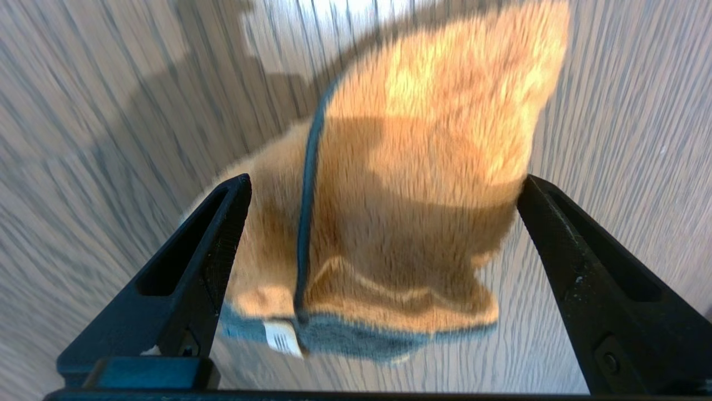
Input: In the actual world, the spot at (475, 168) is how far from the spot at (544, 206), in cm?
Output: 2
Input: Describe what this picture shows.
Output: A crumpled orange and dark teal cloth lies on a grey wood-grain surface, with a gripper's two black fingers reaching in from the bottom corners.
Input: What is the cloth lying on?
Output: The cloth is on a grey surface with a wood-grain pattern.
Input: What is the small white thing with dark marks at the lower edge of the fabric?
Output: A label or tag
